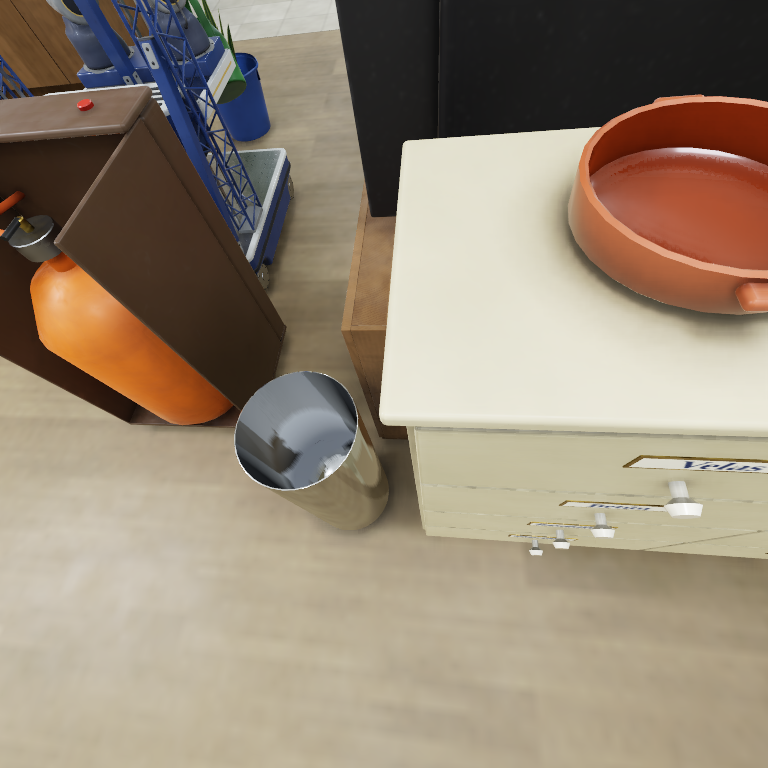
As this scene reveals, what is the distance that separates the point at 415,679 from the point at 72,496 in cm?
106.3

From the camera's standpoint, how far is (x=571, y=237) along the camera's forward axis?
0.790 ft

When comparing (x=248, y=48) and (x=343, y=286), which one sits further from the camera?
(x=248, y=48)

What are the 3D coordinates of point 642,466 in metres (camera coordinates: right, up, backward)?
(0.162, -0.052, -0.236)

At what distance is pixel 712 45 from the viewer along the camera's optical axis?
386mm

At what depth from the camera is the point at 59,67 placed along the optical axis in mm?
2160

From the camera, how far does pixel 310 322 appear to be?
1.299 metres

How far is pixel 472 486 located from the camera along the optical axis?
1.083ft

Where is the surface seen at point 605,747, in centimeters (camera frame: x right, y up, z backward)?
(42.9, -70.5, -73.0)

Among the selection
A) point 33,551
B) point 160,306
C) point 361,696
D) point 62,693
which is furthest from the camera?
point 33,551

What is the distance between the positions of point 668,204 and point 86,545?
1381mm

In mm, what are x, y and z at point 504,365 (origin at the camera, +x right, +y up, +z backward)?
(65, 10, -204)

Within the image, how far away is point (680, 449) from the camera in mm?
208

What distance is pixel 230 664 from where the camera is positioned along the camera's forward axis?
86.1cm

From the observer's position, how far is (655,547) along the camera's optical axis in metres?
0.607

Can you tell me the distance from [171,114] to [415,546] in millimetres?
1219

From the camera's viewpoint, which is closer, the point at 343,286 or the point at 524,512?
the point at 524,512

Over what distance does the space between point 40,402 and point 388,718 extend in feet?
4.638

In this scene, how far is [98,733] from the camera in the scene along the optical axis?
32.64 inches

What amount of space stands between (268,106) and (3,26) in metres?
1.474

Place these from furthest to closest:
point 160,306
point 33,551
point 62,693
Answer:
point 33,551 > point 62,693 > point 160,306

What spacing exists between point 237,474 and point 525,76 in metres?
1.057

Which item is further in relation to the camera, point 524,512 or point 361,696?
point 361,696
